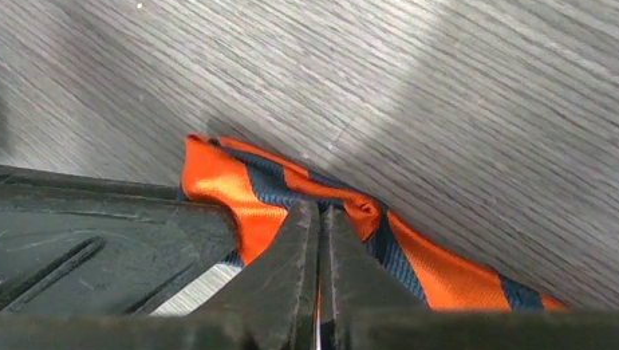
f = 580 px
(1) how far away is the surface at 69,58 from the camera in this shot
Answer in m.
Solution: 0.202 m
(2) From where this photo was taken, how far away is the surface at 468,306 (m)?
Solution: 0.135 m
(3) Next, the distance between the surface at 243,251 and the surface at 198,259. Answer in m.
Solution: 0.013 m
(4) How far back from the lens is the surface at 221,34 (m)?
Solution: 0.157 m
